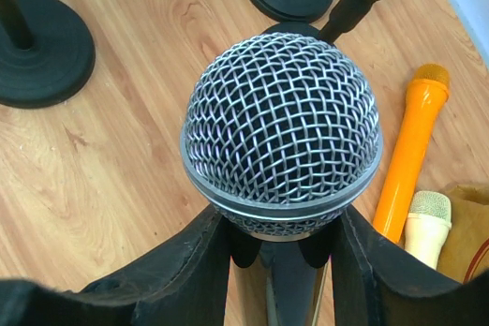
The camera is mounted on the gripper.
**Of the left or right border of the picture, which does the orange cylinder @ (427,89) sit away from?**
left

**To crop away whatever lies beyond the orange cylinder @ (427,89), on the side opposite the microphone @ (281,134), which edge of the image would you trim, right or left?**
right

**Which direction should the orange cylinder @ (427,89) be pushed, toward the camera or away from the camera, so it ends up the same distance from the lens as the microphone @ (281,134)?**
toward the camera

